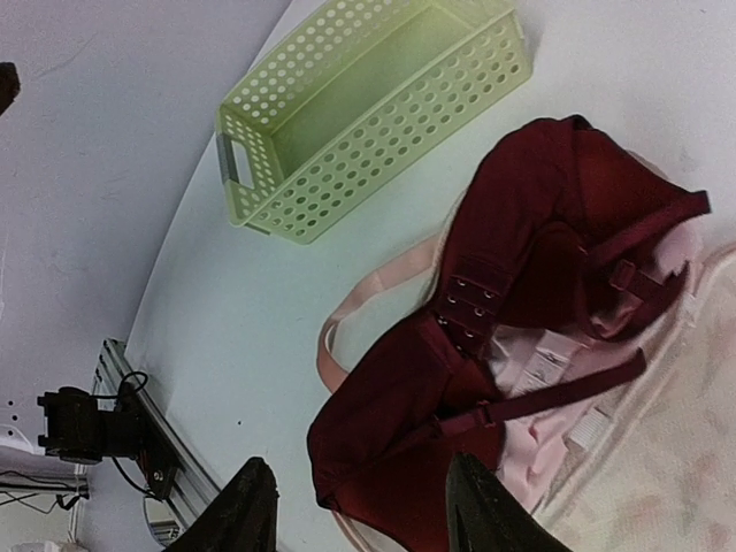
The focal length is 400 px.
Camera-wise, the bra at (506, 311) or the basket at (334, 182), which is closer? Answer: bra
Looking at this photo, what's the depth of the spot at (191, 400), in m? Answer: 0.430
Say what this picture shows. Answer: A dark red bra lies on top of other pale pink and cream garments on a white surface, near an empty light green basket.
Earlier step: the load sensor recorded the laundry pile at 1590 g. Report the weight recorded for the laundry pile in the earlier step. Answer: 1590 g
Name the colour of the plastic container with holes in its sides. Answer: Light green
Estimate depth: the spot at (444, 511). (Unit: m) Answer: 0.195
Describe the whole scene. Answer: A white surface holds a light green perforated basket that looks empty, with a dark red bra lying over pink and cream garments beside it. Two dark gripper fingers reach in from the bottom edge. At the left, past the edge of the surface, there is a metal rail with a black device and cables.
